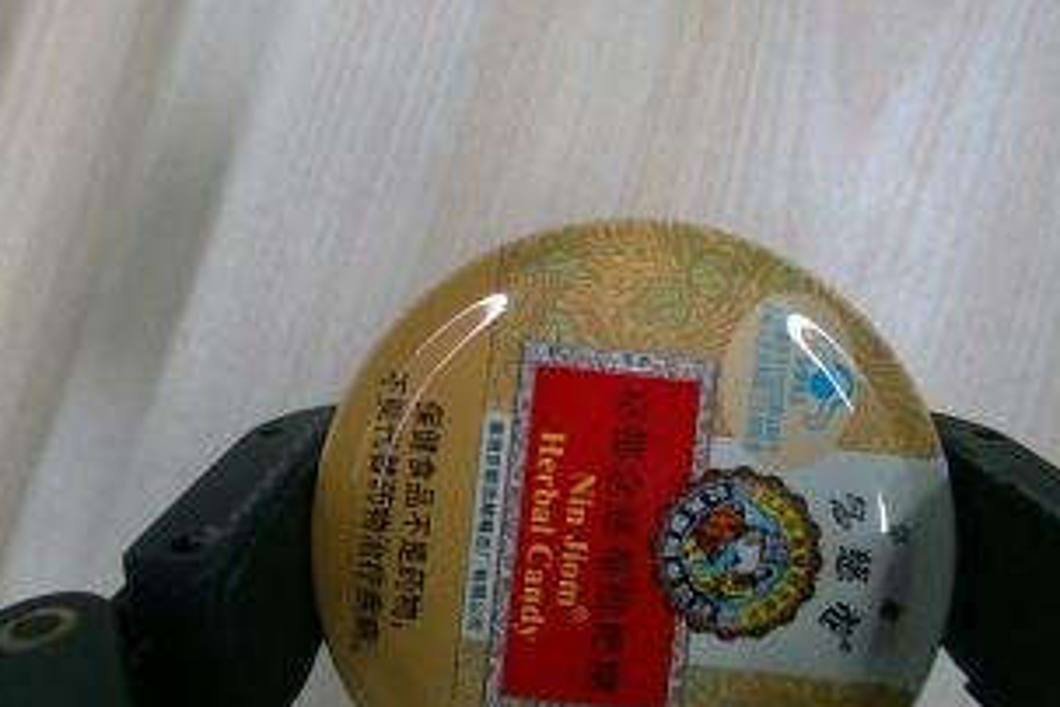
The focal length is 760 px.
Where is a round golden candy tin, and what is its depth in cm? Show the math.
Position in the image: (634, 537)
Edges: (316, 521), (949, 521)
Size in pixels = 949 - 316 = 633 px
Real size ≈ 6.7 cm
Distance from the camera = focal length * real size / size in pixels = 760 * 6.7 / 633 = 8.0 cm
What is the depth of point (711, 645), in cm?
7.8
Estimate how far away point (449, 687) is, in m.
0.079
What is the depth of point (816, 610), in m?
0.078
